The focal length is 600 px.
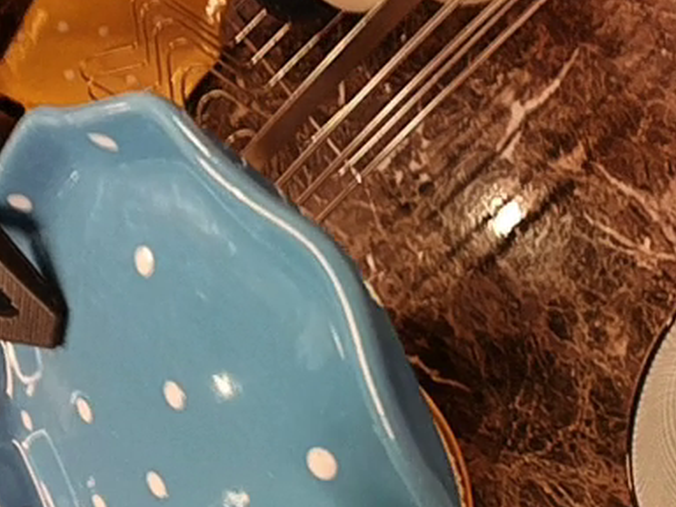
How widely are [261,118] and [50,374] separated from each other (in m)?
0.259

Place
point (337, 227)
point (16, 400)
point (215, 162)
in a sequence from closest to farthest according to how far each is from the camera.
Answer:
point (215, 162)
point (16, 400)
point (337, 227)

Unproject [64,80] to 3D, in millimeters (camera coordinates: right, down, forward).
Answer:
(-202, -130, 403)

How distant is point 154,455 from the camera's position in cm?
15.3

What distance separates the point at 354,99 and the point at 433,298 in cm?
13.3

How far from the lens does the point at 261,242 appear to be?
0.115m

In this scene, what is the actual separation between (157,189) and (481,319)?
0.188 meters

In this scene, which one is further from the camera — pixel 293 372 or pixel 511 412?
pixel 511 412

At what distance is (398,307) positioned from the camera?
0.306 metres

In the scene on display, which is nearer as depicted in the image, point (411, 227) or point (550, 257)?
point (550, 257)

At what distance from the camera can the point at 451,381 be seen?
280 millimetres

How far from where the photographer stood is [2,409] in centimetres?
19.6

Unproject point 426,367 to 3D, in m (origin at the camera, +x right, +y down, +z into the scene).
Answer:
(0.043, 0.055, 0.288)

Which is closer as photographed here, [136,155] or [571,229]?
[136,155]

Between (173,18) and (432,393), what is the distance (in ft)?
1.017

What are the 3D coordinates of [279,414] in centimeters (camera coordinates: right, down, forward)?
(-1.3, 3.4, 12.4)

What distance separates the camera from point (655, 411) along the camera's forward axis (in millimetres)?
150

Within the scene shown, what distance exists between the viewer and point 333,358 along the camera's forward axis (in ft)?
0.365

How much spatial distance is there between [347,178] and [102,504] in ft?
0.740

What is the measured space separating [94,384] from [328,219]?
20.2 centimetres

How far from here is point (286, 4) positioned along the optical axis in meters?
0.336

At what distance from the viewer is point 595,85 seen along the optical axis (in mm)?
271

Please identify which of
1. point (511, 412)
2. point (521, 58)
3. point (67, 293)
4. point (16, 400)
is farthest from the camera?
point (521, 58)
